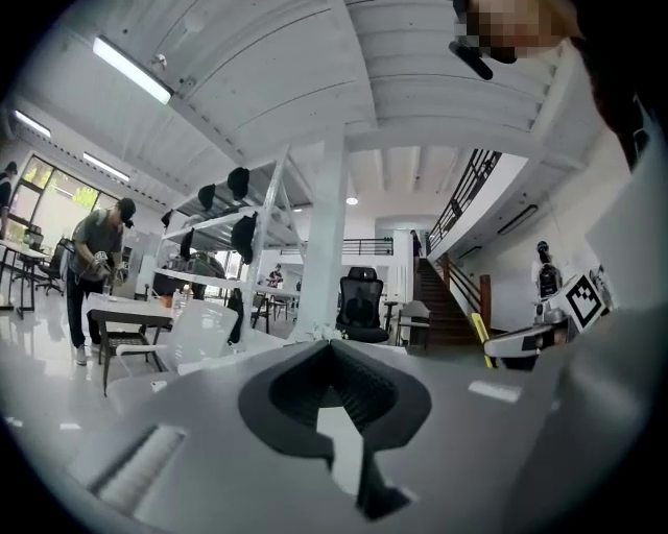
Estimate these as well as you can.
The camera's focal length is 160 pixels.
Question: What distance is the black office chair at 361,308 from the camera at in m?
Answer: Approximately 1.76 m.

Question: For the surface at 448,294 and the surface at 315,213, which is farther from the camera?
Answer: I think the surface at 448,294.

Question: Seen from the camera, which is farther off, the surface at 326,192 or the surface at 290,274?
Answer: The more distant is the surface at 290,274.

Question: distance from camera to the surface at 381,142 in m?
Answer: I'd say 1.42 m.

